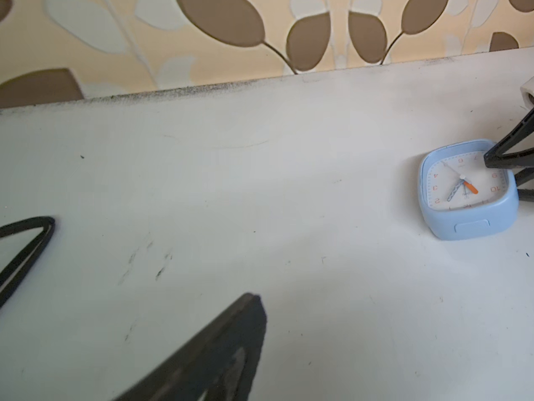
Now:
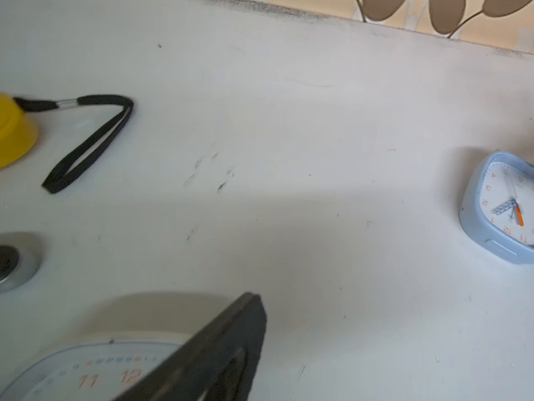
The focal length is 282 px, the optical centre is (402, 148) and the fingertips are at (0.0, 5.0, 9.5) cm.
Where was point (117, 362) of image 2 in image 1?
out of view
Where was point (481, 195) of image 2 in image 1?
[428, 196]
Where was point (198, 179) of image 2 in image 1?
[134, 273]
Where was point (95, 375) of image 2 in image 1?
out of view
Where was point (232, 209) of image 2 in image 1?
[174, 290]
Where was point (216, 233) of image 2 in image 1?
[159, 321]
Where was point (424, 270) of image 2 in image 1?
[393, 284]
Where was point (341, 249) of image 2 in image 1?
[299, 294]
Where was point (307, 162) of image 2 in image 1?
[251, 220]
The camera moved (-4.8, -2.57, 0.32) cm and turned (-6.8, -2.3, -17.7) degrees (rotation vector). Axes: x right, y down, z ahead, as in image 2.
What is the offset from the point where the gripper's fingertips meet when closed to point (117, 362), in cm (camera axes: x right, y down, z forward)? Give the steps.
Same point in image 1: out of view, so can't triangulate
Depth by eye ≈ 14.2 cm
Right of the camera ≈ -14.4 cm
Down from the camera ≈ 10.1 cm
From the fingertips = (right, down, depth) − fingertips = (-14.4, 10.1, 14.2) − (0.0, 5.0, 9.5) = (-14.4, 5.1, 4.7) cm
Between the fingers? no
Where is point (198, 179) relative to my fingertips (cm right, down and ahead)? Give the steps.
Same point in image 1: (134, 273)
Lens distortion: small
Without the rotation = (134, 273) rotated by (6.8, 2.3, 17.7) degrees = (143, 153)
Shift in x = 143 − 198 = -55 px
Pixels from centre = 143 − 402 = -259 px
Depth = (focal length × move right − pixels from centre × move ahead) / shift = (282 × (-4.8) − (-259) × 0.32) / (-55) = (-1353.6 − (-82.88)) / (-55) = -1270.72 / (-55) = 23.1 cm
Right of the camera ≈ -16.8 cm
Down from the camera ≈ 2.4 cm
From the fingertips = (right, down, depth) − fingertips = (-16.8, 2.4, 23.1) − (0.0, 5.0, 9.5) = (-16.8, -2.6, 13.6) cm
Between the fingers? no
